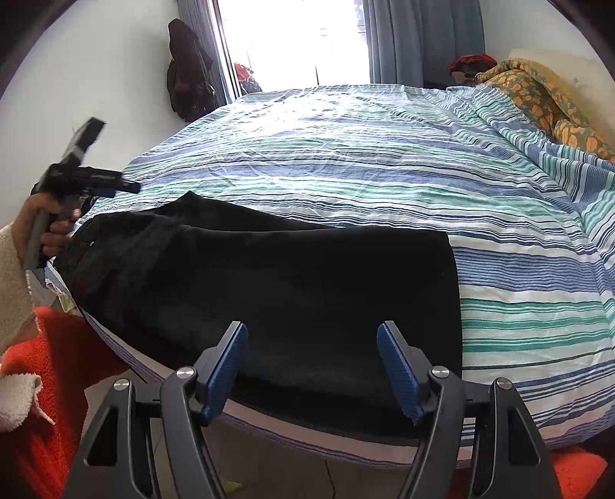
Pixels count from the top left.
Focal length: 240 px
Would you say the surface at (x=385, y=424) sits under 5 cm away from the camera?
no
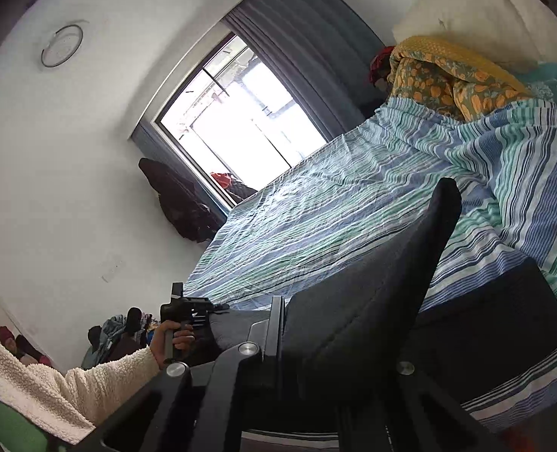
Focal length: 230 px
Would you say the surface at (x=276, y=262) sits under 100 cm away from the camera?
yes
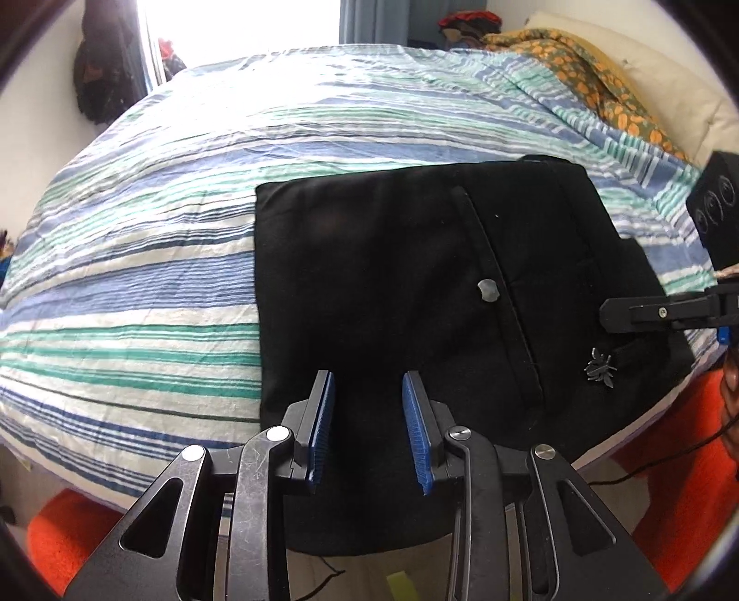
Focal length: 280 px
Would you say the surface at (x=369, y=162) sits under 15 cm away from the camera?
no
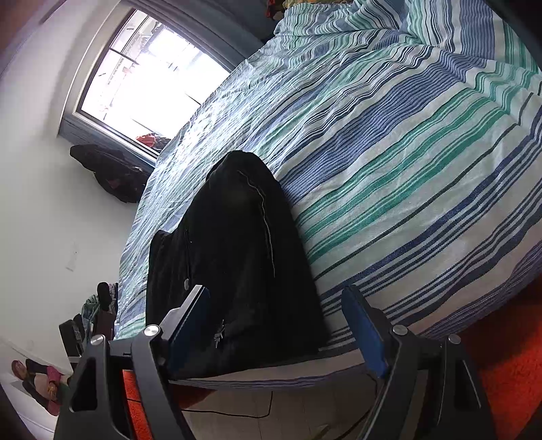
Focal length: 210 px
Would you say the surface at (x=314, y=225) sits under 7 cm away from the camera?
no
